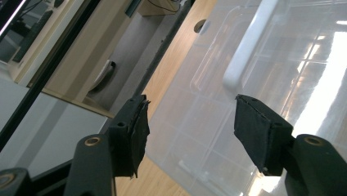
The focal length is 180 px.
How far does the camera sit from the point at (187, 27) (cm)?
55.8 cm
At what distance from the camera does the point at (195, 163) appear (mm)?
332 mm
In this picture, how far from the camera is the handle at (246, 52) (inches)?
5.5 in
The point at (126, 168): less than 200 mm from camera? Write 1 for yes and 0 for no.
1
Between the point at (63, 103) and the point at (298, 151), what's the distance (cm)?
143.5 cm
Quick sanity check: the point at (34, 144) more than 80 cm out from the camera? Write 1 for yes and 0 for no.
1
